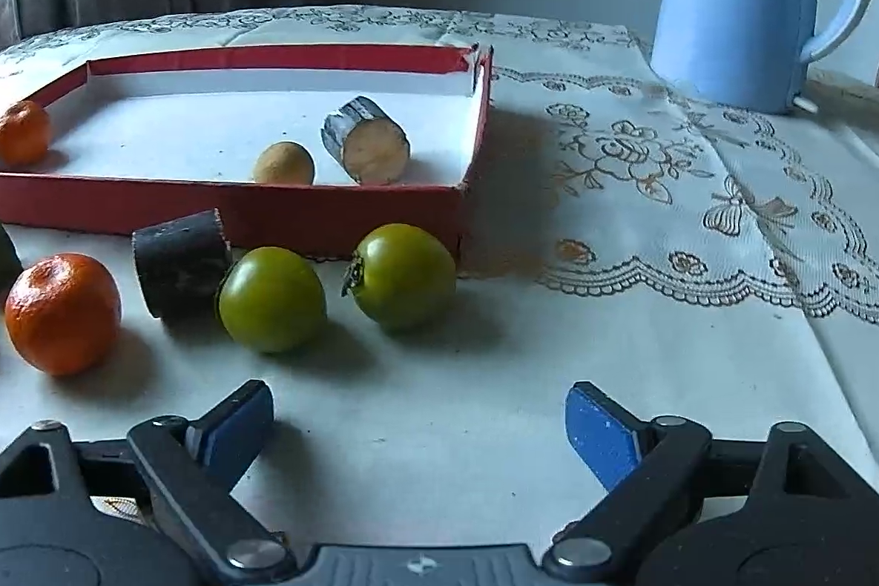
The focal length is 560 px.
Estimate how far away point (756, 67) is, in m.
0.39
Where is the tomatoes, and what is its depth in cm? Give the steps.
Position in the image: (273, 299)
Opposite edges: (246, 253), (294, 349)
Span in the image = √((294 - 246)² + (349 - 253)²) = 107 px
Real span ≈ 3.5 cm
Distance = focal length × real span / span in the image = 560 × 3.5 / 107 = 18.3 cm
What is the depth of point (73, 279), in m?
0.16
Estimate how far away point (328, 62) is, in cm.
36.0
